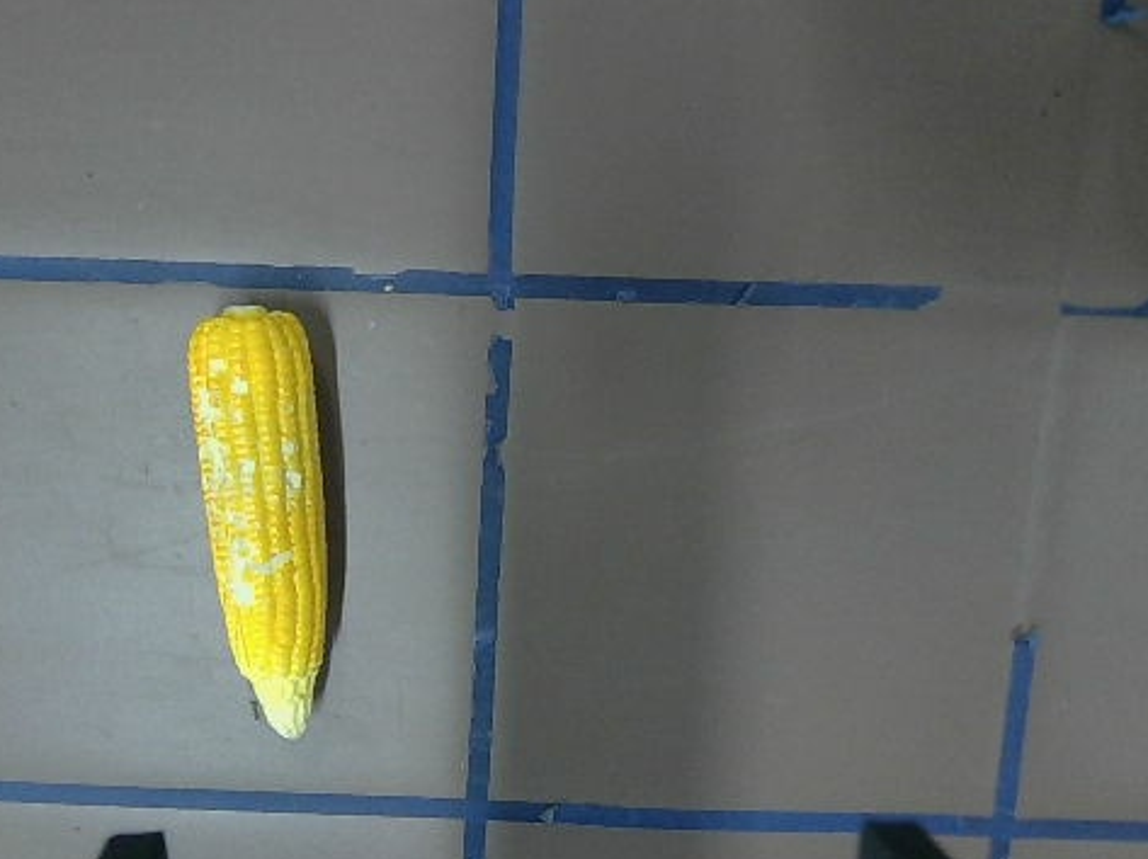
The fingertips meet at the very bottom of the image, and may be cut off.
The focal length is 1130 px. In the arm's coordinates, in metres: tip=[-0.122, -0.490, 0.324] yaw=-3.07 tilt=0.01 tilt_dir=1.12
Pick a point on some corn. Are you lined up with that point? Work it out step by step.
Corn: pixel (251, 367)
Where the gripper would land: (455, 489)
Offset right in the picture ~ -0.079 m
Offset up in the picture ~ 0.058 m
Picture right, in the arm's axes = (cos(yaw), sin(yaw)) = (cos(-3.07), sin(-3.07)) = (-0.997, -0.072)
Picture up, in the arm's axes = (-sin(yaw), cos(yaw)) = (0.072, -0.997)
Move = offset right * picture right + offset up * picture up = -0.079 * (-0.997, -0.072) + 0.058 * (0.072, -0.997) = (0.083, -0.052) m
New position = tip + move = (-0.122, -0.490) + (0.083, -0.052) = (-0.039, -0.542) m
Length of the move = sqrt(0.083**2 + (-0.052)**2) = 0.098 m
Lined up (within 0.02 m)? 0.098 >= 0.02, so no
